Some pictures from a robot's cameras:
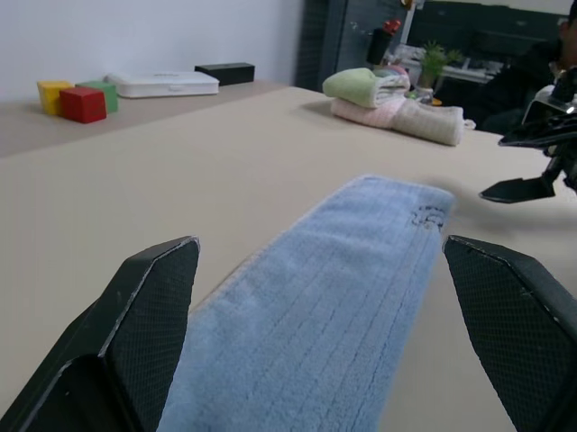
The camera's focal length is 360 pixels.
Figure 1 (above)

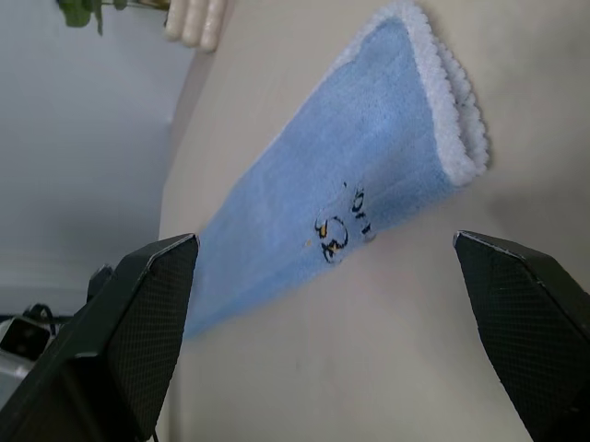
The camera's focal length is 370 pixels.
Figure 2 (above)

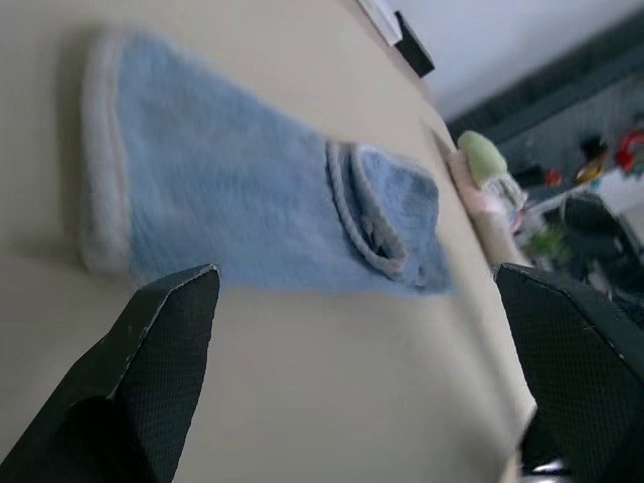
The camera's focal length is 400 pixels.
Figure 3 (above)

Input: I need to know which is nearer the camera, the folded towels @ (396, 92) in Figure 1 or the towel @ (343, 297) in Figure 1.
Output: the towel
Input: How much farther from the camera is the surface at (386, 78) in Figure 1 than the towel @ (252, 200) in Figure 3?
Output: 48.3 centimeters
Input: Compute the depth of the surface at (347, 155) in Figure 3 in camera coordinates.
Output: 28.4 centimeters
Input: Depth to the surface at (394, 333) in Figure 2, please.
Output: 14.9 centimeters
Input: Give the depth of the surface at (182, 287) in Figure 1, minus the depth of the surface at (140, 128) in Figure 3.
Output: -5.4 centimeters
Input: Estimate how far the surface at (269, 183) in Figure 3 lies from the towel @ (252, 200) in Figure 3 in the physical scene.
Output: 2.0 centimeters
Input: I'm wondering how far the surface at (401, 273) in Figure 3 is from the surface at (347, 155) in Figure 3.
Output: 9.2 centimeters
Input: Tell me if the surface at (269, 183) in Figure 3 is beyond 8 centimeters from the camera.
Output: yes
